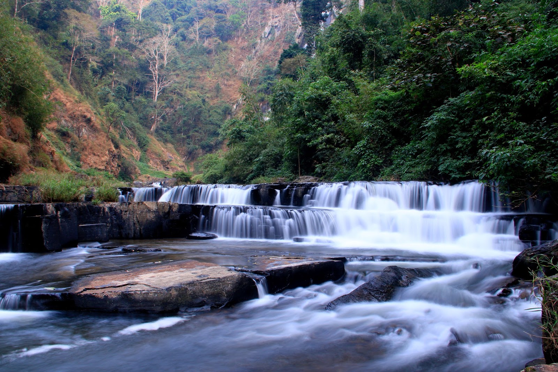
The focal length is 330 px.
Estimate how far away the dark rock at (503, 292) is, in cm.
518.6
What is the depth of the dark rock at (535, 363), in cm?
276.6
